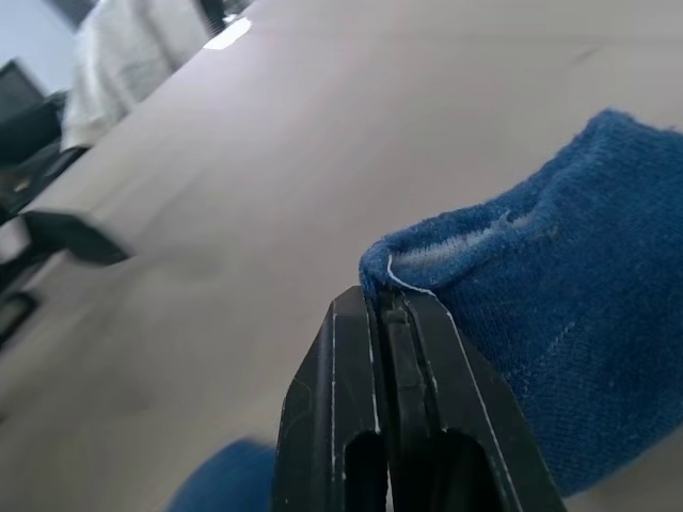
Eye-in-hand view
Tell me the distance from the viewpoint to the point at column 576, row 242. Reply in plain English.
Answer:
From where the picture was taken, the point at column 576, row 242 is about 9.5 centimeters away.
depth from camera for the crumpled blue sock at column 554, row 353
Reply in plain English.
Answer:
Relative to the camera, the crumpled blue sock at column 554, row 353 sits at a depth of 8.7 centimeters.
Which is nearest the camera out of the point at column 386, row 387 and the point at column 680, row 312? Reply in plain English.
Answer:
For the point at column 386, row 387 versus the point at column 680, row 312, closer to the camera is the point at column 386, row 387.
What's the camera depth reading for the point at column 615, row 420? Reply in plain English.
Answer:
As far as I can tell, the point at column 615, row 420 is 8.3 centimeters from the camera.
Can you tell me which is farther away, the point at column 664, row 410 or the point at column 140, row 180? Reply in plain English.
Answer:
Comparing the point at column 664, row 410 with the point at column 140, row 180, the object at greater depth is the point at column 140, row 180.
